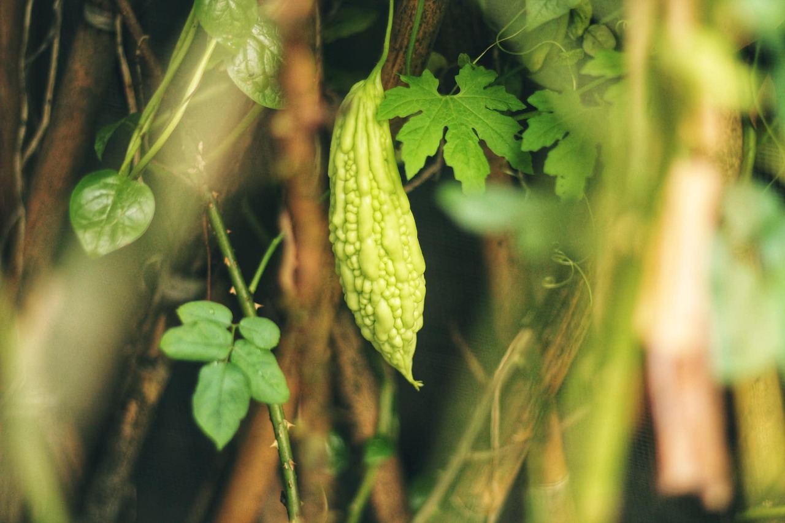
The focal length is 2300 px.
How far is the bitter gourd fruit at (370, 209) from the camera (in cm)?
120.7
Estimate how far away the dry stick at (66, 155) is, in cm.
133.4
